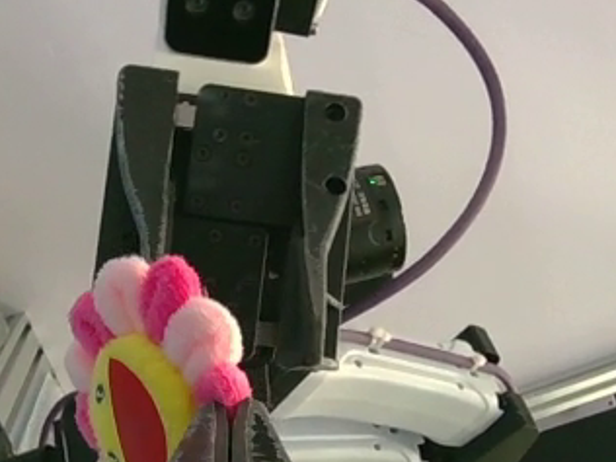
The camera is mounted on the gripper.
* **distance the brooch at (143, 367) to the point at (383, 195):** 24.4cm
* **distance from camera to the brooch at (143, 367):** 14.7cm
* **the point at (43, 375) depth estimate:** 75.1cm
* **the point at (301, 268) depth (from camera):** 23.0cm
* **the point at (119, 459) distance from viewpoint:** 15.1cm
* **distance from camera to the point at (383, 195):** 37.7cm
